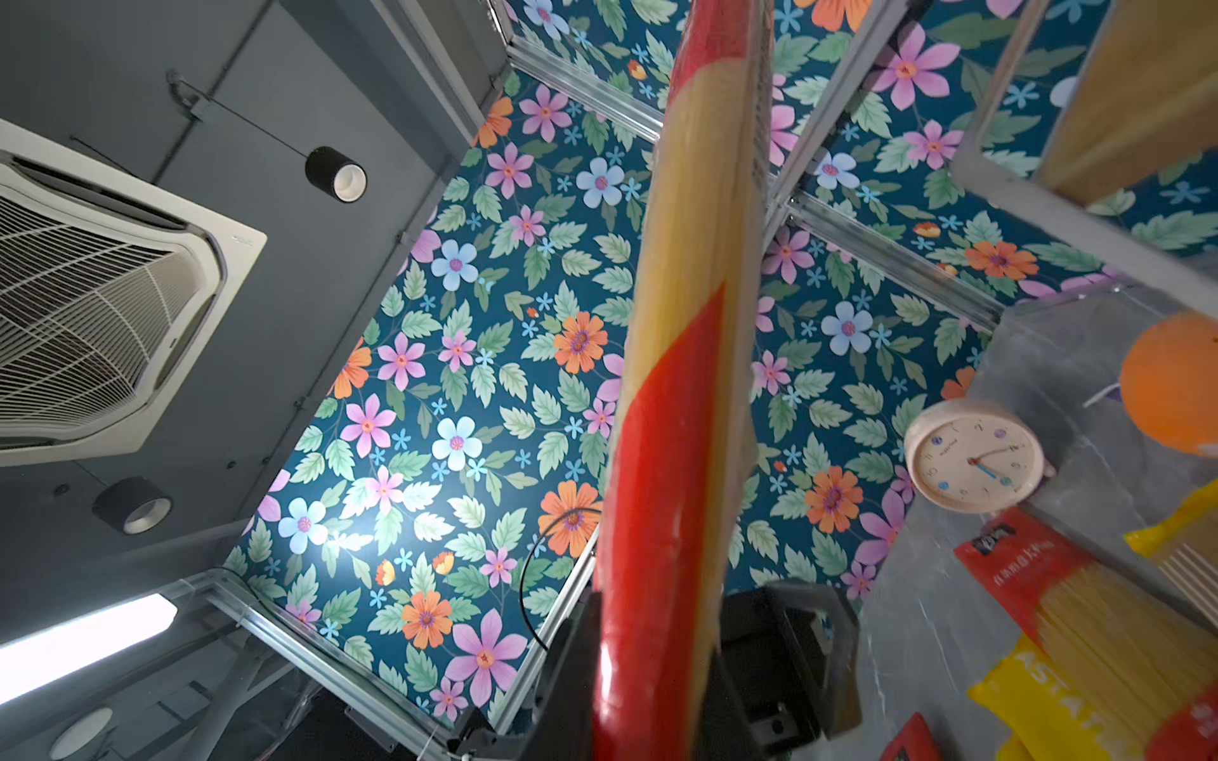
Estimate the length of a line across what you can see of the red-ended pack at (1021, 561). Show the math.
Physical size ≈ 8.4 cm
Edges: (996, 600), (1046, 526)
Size in the image = sqrt((1046 - 996)^2 + (600 - 526)^2) = 89 px
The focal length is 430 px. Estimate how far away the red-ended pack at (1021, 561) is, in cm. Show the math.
Depth = focal length * physical size / size in the image = 430 * 8.4 / 89 = 40.6 cm
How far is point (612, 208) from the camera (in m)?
0.774
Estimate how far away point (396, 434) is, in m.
0.758
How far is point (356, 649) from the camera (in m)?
0.723
